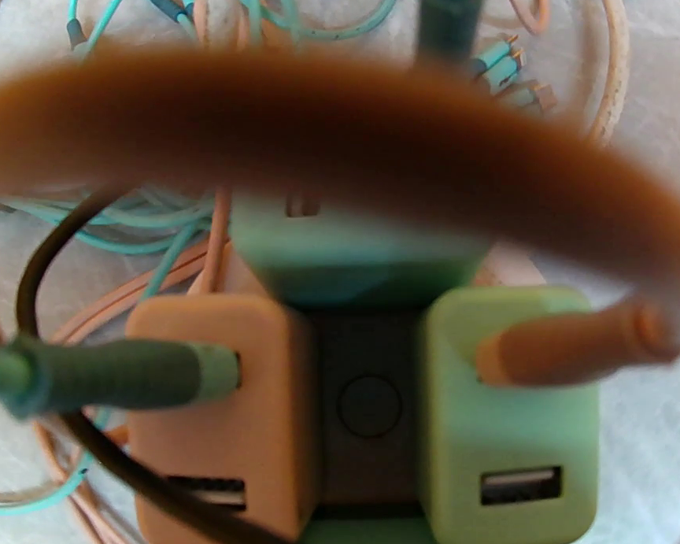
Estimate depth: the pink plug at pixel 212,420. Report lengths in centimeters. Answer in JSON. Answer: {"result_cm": 7.0}
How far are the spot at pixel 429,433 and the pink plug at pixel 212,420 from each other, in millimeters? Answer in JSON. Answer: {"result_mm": 31}
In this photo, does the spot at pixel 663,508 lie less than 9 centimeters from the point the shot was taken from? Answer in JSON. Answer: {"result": false}
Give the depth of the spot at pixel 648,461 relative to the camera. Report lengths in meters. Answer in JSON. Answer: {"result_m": 0.133}
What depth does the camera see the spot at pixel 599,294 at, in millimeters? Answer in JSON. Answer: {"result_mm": 144}
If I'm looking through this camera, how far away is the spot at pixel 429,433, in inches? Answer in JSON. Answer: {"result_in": 2.9}
